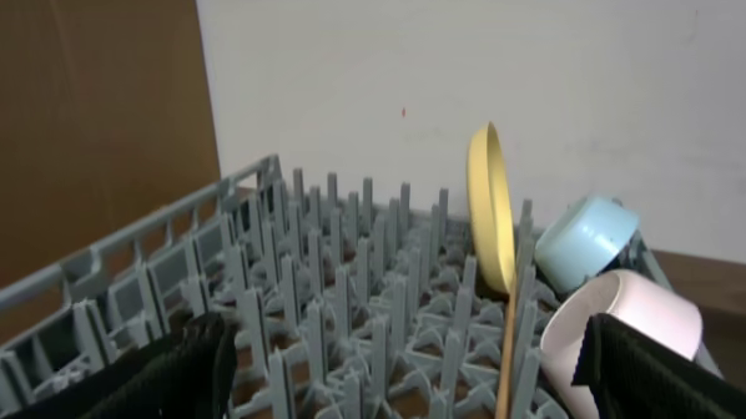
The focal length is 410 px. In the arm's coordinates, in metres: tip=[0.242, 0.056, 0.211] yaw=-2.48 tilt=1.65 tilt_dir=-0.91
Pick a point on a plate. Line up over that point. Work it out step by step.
Plate: at (490, 213)
Going straight down, the gripper lands: below the picture
Gap right in the picture ≈ 0.082 m
Gap up in the picture ≈ 0.245 m
Picture right, in the arm's axes = (cos(yaw), sin(yaw)) = (cos(-2.48), sin(-2.48)) = (-0.789, -0.614)
Picture up, in the arm's axes = (-sin(yaw), cos(yaw)) = (0.614, -0.789)
Move = gap right * picture right + gap up * picture up = 0.082 * (-0.789, -0.614) + 0.245 * (0.614, -0.789) = (0.086, -0.244) m
Goal = tip + move = (0.242, 0.056) + (0.086, -0.244) = (0.328, -0.188) m
Length of the move = sqrt(0.086^2 + (-0.244)^2) = 0.259 m
Already lined up (within 0.02 m)? 0.259 >= 0.02, so no
